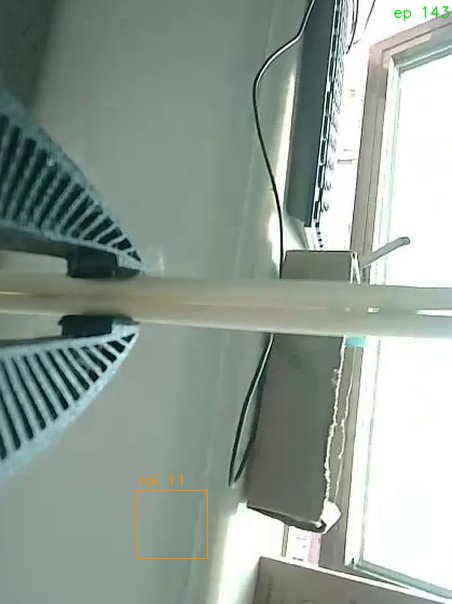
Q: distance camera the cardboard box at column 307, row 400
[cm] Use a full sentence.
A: By my estimate, the cardboard box at column 307, row 400 is 30.1cm from the camera.
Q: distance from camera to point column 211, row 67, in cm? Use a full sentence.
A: The range from the camera to point column 211, row 67 is 45.0cm.
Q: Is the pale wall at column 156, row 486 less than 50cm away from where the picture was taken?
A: yes
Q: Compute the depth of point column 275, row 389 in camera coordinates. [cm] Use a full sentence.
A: The camera is separated from point column 275, row 389 by 31.3cm.
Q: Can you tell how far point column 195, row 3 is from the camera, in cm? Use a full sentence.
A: The estimated depth of point column 195, row 3 from the camera is 47.9cm.
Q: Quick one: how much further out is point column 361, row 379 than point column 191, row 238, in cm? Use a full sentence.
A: Point column 361, row 379 sits deeper in the scene than point column 191, row 238, by 23.5cm.
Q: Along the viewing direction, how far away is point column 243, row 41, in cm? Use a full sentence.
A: Looking through the camera, point column 243, row 41 is about 44.5cm away.
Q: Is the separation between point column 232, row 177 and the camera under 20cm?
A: no
